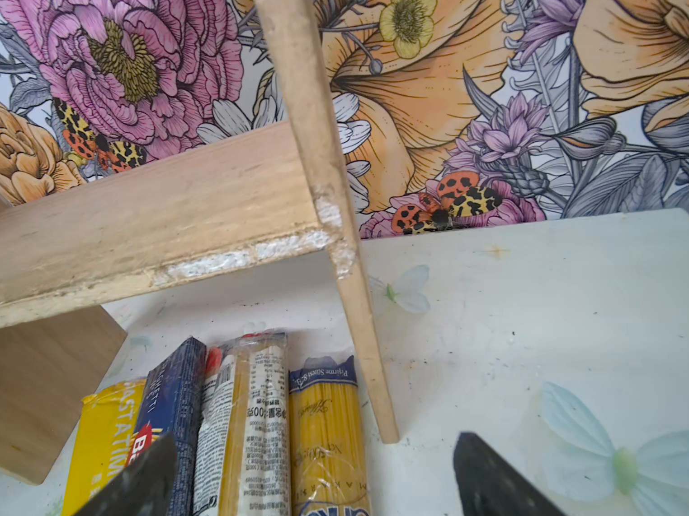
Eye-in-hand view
Between the point at (222, 396) and the point at (549, 292), the nearer to the camera turns out to be the point at (222, 396).
The distance between the lens and the point at (464, 161) is 43cm.
The distance between the lens and the point at (196, 235) is 15cm.
A string stretched from the point at (452, 234) to the point at (549, 292) would measure 14cm.
Along the camera's viewing axis, the point at (8, 40) is 41cm out.
The distance between the lens and the point at (222, 174) is 22cm.
